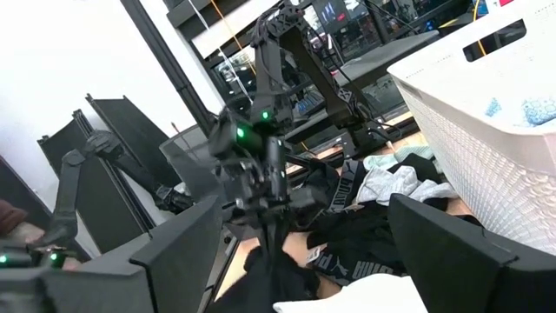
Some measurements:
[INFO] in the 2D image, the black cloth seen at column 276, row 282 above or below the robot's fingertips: below
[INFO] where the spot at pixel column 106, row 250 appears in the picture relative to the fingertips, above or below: below
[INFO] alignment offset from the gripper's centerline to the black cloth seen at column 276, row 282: left by 0.021m, down by 0.253m
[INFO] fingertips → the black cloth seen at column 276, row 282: 0.335m
